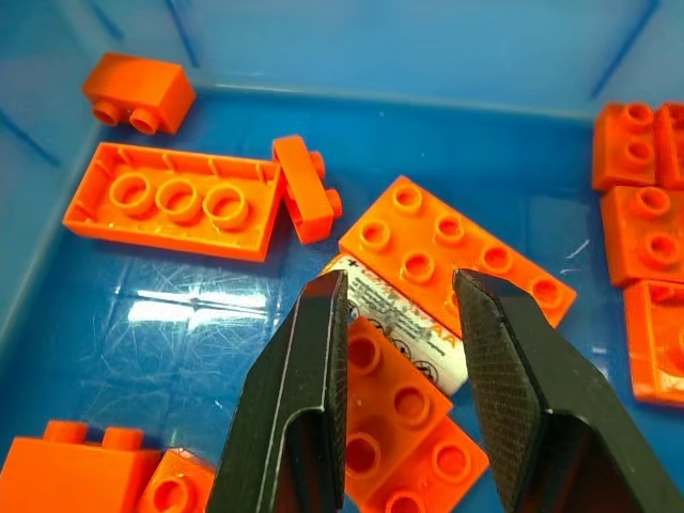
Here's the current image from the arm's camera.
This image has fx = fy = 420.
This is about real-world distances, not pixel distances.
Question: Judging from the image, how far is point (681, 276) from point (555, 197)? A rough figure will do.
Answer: Approximately 4 centimetres.

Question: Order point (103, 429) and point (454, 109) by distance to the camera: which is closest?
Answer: It looks like point (103, 429) is nearer.

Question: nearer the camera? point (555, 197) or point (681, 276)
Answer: The closer one is point (681, 276).

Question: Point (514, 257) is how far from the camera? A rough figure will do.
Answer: Looks like 12 centimetres.

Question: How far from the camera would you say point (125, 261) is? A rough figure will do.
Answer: It's 13 centimetres away.

